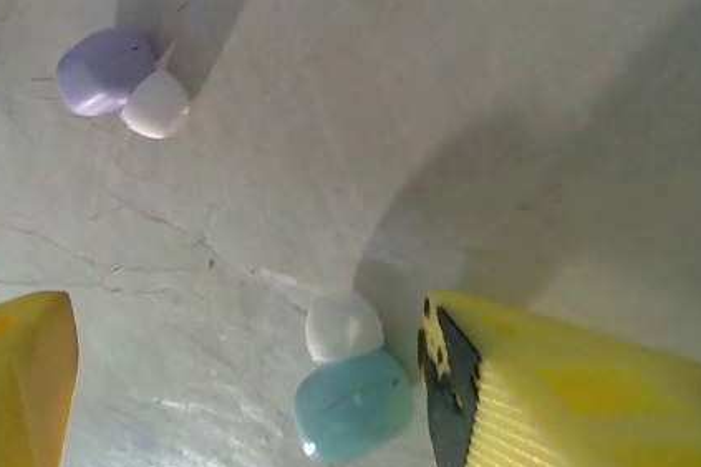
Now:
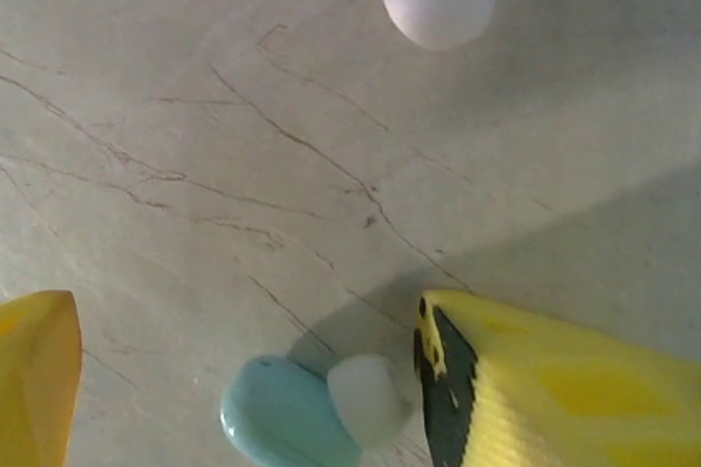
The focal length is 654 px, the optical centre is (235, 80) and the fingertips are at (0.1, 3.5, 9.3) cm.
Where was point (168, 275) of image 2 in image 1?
[140, 340]
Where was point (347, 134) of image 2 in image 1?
[176, 207]
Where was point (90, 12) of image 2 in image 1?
[46, 175]
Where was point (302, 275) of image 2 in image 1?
[198, 315]
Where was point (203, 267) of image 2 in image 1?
[152, 327]
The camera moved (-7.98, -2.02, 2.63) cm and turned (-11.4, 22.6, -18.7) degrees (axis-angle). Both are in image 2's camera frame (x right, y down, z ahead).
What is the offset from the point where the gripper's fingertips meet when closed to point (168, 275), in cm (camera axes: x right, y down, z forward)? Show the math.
In image 1: (140, 340)
Lens distortion: small
With the camera's turn undone = (140, 340) rotated by (11.4, -22.6, 18.7) degrees = (-209, 137)
Shift in x = -209 - 168 = -377 px
Pixels from centre = -209 - 235 = -444 px
Depth = (focal length * move right - pixels from centre * move ahead) / shift = (654 * (-7.98) - (-444) * 2.63) / (-377) = (-5218.92 - (-1167.72)) / (-377) = -4051.2 / (-377) = 10.7 cm
Right of the camera = (x - centre x) * depth / focal length = (168 - 235) * 10.7 / 654 = -1.1 cm
Down from the camera = (y - centre y) * depth / focal length = (275 - 80) * 10.7 / 654 = 3.2 cm
From the fingertips = (right, down, depth) - fingertips = (-1.1, 3.2, 10.7) - (0.1, 3.5, 9.3) = (-1.2, -0.3, 1.4) cm
Is that point where the fingertips would close? maybe
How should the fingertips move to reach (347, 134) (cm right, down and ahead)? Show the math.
In image 1: (176, 207)
Lens distortion: small
With the camera's turn undone = (176, 207) rotated by (11.4, -22.6, 18.7) degrees = (-124, 10)
Shift in x = -124 - 347 = -471 px
Pixels from centre = -124 - 235 = -359 px
Depth = (focal length * move right - pixels from centre * move ahead) / shift = (654 * (-7.98) - (-359) * 2.63) / (-471) = (-5218.92 - (-944.17)) / (-471) = -4274.75 / (-471) = 9.1 cm
Right of the camera = (x - centre x) * depth / focal length = (347 - 235) * 9.1 / 654 = 1.6 cm
Down from the camera = (y - centre y) * depth / focal length = (134 - 80) * 9.1 / 654 = 0.8 cm
From the fingertips = (right, down, depth) - fingertips = (1.6, 0.8, 9.1) - (0.1, 3.5, 9.3) = (1.5, -2.7, -0.2) cm
Is that point where the fingertips would close? no
